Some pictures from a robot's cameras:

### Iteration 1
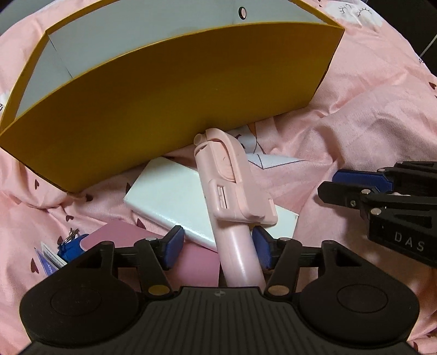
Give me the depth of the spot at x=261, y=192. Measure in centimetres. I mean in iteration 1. 15.2cm
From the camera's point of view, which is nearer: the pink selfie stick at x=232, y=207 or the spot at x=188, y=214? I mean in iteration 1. The pink selfie stick at x=232, y=207

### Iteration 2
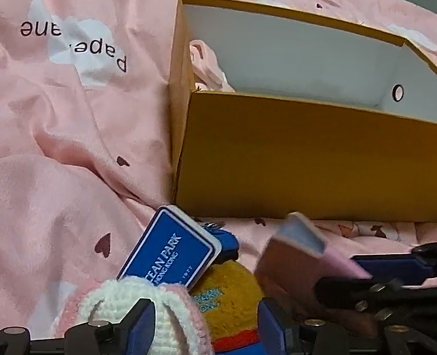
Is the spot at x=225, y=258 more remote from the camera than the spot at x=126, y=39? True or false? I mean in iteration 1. False
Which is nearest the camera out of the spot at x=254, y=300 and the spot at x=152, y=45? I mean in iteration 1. The spot at x=254, y=300

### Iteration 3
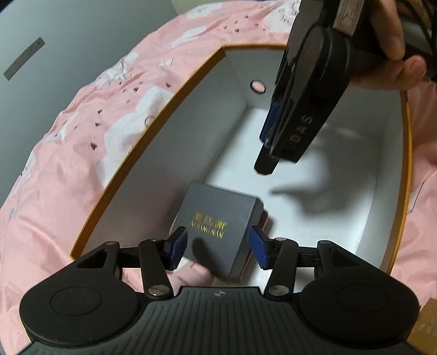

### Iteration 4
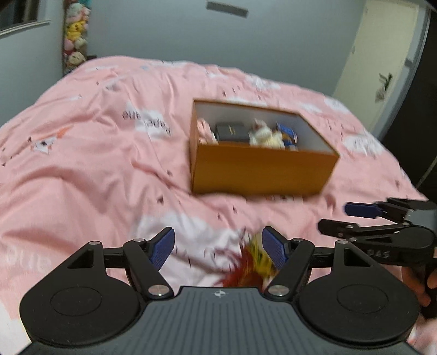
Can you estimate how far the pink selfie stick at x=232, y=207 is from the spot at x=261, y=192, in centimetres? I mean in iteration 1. 3.4cm

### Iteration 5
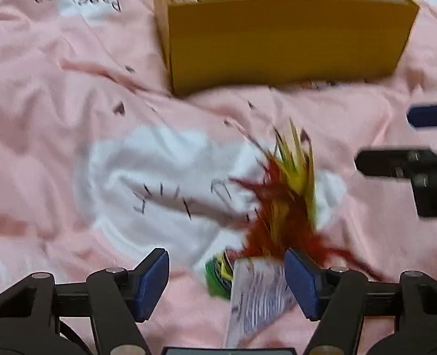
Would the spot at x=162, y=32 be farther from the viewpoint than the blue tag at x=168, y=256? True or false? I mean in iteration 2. True
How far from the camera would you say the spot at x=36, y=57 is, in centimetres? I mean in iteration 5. 30.9cm
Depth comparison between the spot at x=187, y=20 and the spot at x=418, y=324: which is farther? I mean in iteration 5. The spot at x=187, y=20
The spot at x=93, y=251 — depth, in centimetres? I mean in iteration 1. 7.9cm
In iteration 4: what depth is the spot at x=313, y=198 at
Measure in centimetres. 43.0cm
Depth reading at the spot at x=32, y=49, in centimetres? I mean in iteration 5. 32.0cm
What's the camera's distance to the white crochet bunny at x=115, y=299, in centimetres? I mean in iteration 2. 16.9cm
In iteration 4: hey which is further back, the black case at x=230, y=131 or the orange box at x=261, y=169 The black case
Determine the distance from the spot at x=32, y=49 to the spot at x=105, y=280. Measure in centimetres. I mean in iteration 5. 33.3cm
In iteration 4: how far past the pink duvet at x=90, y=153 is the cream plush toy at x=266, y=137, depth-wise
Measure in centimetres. 16.7cm
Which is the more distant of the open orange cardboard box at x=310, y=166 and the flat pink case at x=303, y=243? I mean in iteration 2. The open orange cardboard box
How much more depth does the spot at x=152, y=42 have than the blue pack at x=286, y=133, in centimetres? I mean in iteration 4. 112.3cm
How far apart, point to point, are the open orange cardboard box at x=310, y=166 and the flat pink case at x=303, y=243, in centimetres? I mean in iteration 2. 9.8cm
